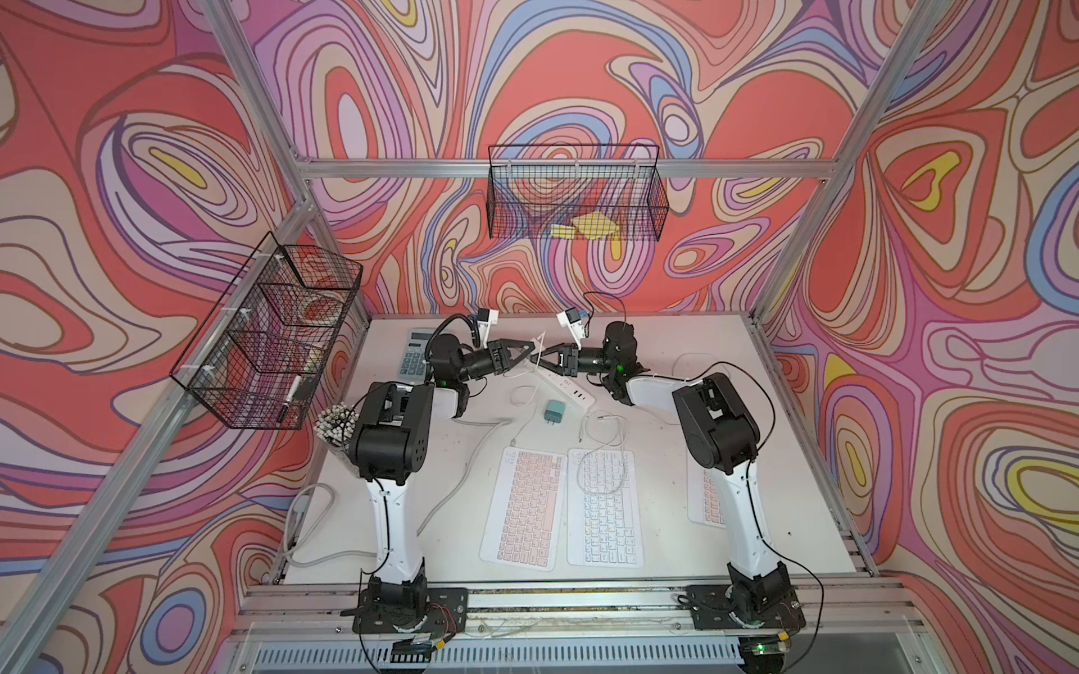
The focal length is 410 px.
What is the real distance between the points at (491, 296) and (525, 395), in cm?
34.3
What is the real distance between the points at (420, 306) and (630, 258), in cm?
63.2
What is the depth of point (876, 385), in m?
0.820
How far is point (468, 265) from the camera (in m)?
1.143
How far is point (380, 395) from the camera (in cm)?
60.5
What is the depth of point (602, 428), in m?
0.996
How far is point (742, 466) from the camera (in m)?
0.622
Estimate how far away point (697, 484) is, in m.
0.905
